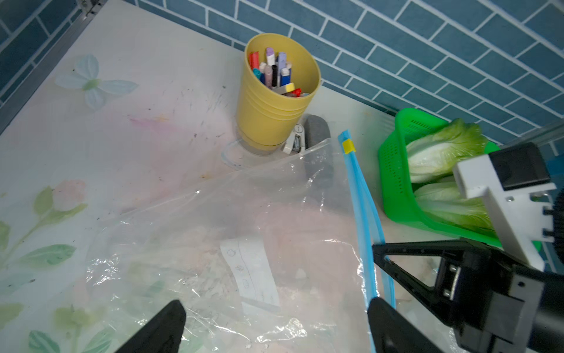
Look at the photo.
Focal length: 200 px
- Depth-wise, pixel (276, 130) or pixel (228, 40): which comes first? Tell me briefly.
- It looks like pixel (276, 130) is nearer.
- How far into the scene is pixel (414, 213), counting from the camera? Roughly is fine. Tell me briefly.
- About 364 mm.
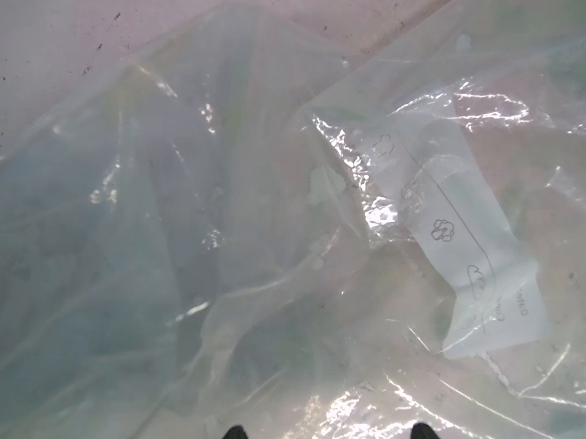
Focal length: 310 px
- Depth-wise, pixel (150, 24) or pixel (442, 282): which comes first? Tell me briefly.
- It looks like pixel (442, 282) is nearer.
- How far into the scene is pixel (296, 202), counting from the camera? Roughly is fine. Tell me briefly.
- About 154 mm.
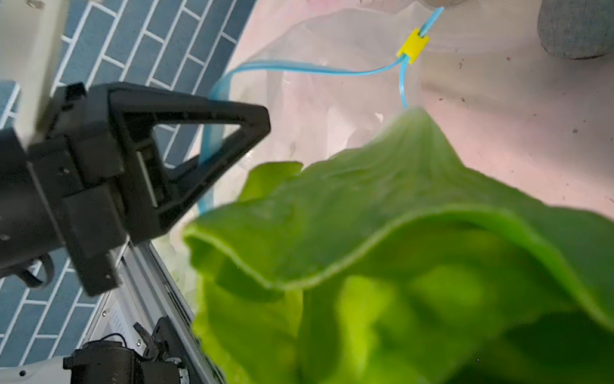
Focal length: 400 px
- Depth-wise, pixel (80, 63) or pixel (114, 154): which comes first? Tell me briefly.
- It looks like pixel (114, 154) is nearer.
- How far into the scene is pixel (52, 310), counting from the camera? Roughly is fine. Tell me briefly.
- About 711 mm.
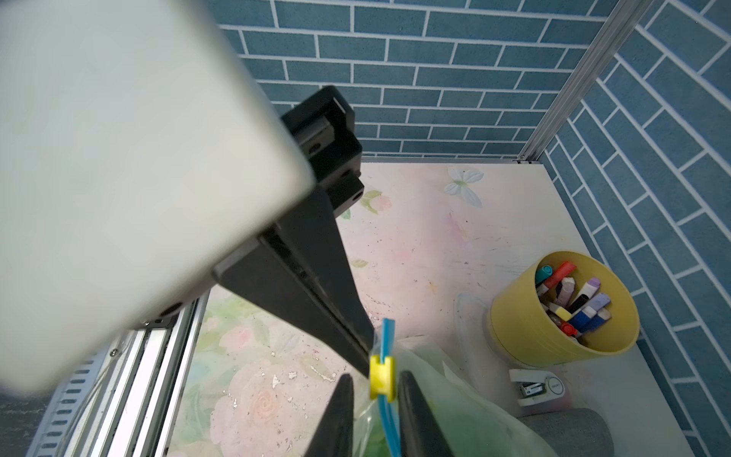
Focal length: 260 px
- Depth-wise, pixel (64, 423) or pixel (671, 127): which comes first? Tell me briefly.
- It looks like pixel (64, 423) is nearer.
- How far into the scene is pixel (309, 362), counting from the camera? Roughly is fine. Tell me briefly.
- About 384 mm.
